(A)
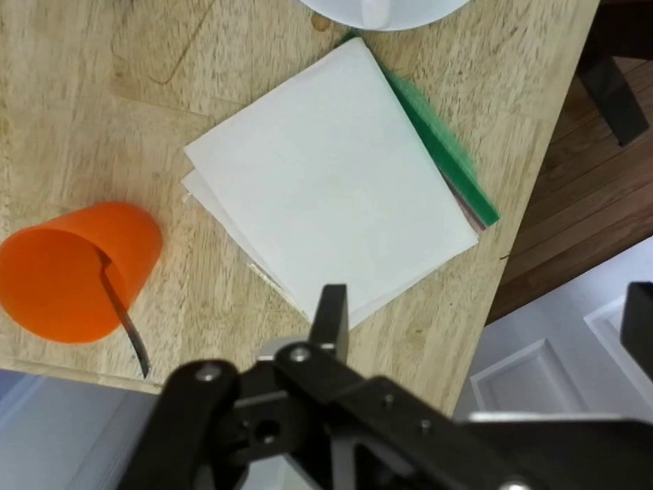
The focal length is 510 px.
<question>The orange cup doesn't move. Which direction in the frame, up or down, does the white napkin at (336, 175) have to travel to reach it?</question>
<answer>down</answer>
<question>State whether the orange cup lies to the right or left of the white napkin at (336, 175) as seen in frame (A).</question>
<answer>left</answer>
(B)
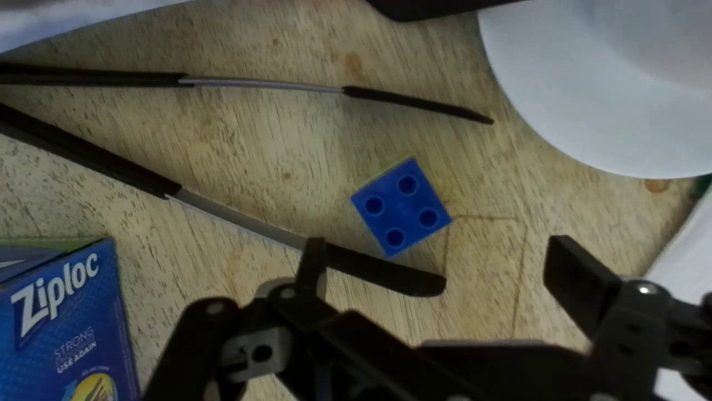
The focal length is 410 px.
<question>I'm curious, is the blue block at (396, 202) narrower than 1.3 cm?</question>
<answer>nope</answer>
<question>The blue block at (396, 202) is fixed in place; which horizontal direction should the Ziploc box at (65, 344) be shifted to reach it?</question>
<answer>right</answer>
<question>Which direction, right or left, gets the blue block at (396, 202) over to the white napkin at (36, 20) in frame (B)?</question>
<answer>left</answer>
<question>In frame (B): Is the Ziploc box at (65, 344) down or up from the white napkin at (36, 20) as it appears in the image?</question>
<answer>down</answer>
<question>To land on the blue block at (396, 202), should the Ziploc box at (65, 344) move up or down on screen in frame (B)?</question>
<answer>up</answer>
